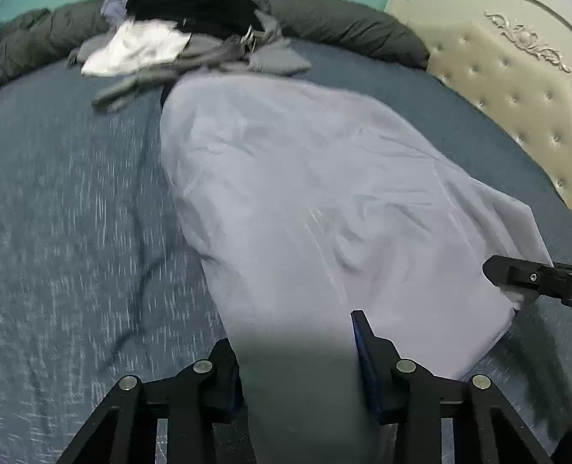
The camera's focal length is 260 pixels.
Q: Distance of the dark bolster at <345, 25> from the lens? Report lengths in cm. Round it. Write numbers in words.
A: sixty-five centimetres
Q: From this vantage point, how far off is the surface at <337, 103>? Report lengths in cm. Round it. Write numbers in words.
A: twenty-six centimetres
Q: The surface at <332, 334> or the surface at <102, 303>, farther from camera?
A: the surface at <102, 303>
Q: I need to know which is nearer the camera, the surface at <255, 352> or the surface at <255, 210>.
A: the surface at <255, 352>
